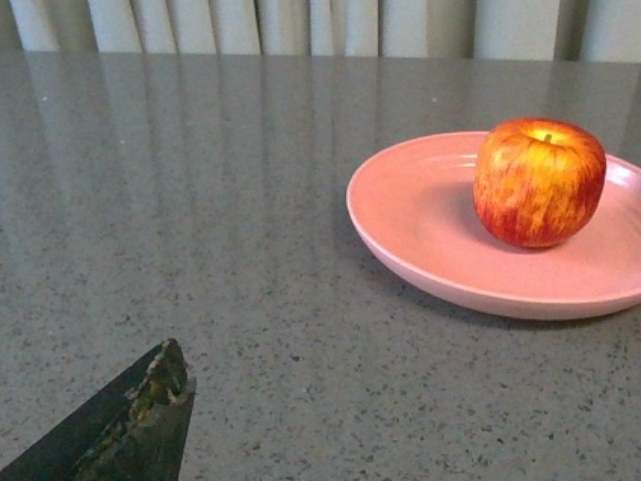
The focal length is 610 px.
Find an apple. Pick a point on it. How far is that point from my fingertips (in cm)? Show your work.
Where the fingertips would meet: at (427, 347), depth ≈ 10.2 cm
Apple: at (541, 167), depth ≈ 29.9 cm
Forward = object depth − fingertip depth = 29.9 − 10.2 = 19.7 cm
Right of the fingertips ≈ 7.4 cm
Down from the fingertips ≈ -4.8 cm
Straight-line distance = √(forward² + right² + down²) = √(19.7² + 7.4² + (-4.8)²) = 21.6 cm
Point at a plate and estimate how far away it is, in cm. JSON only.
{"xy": [410, 195], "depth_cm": 38.4}
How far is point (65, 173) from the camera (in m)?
0.429
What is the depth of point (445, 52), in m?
0.736
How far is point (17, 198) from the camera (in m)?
0.394
